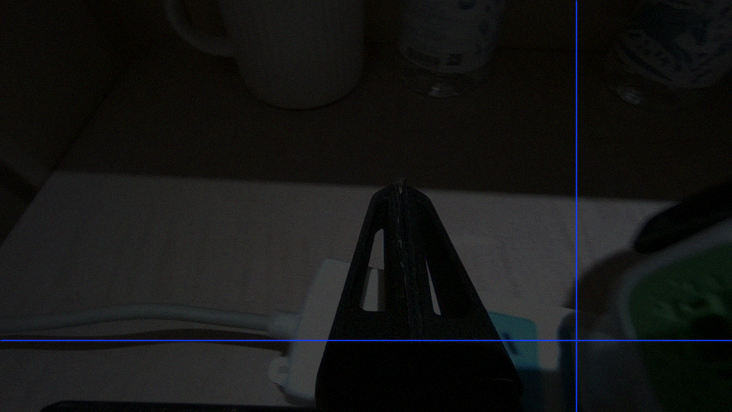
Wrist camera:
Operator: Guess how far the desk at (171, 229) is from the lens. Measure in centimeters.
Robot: 20.9
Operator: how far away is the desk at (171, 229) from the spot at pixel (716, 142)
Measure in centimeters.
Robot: 37.7
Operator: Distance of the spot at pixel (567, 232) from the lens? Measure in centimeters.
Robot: 22.1
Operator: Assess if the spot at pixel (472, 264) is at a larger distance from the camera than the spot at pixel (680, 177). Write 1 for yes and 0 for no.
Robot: 0
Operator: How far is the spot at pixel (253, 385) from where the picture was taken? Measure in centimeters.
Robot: 16.6
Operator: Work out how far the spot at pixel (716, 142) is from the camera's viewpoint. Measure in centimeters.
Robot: 26.8
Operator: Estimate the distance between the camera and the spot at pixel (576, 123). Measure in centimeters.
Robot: 28.0
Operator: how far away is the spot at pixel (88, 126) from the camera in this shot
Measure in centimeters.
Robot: 25.1
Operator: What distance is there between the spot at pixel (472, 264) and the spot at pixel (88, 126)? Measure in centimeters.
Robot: 26.8
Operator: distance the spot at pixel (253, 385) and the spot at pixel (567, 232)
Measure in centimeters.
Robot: 19.2
